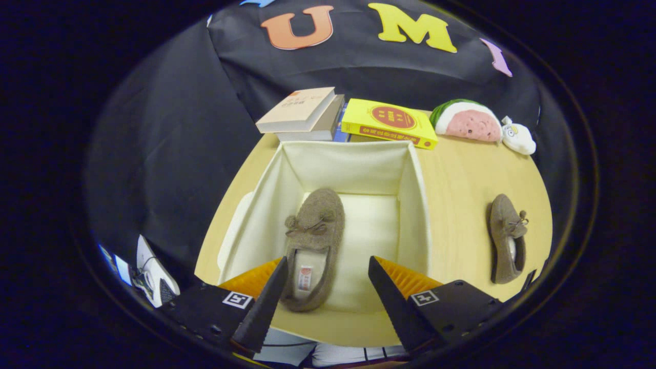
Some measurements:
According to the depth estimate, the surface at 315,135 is 39.5cm from the camera.
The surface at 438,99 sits 54.7cm from the camera.
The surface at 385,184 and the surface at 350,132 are 22.2cm apart.
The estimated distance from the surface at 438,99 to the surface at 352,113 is 52.2cm.
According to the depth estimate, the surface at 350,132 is 41.7cm from the camera.
